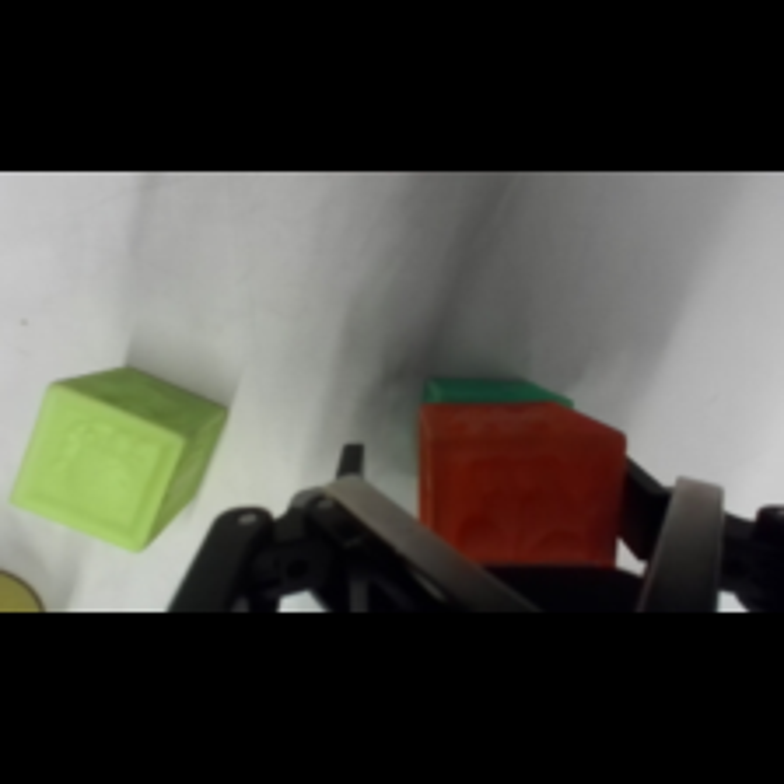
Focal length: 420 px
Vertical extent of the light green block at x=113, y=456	0.05 m
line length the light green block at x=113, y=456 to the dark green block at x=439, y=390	0.14 m
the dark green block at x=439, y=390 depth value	0.19 m
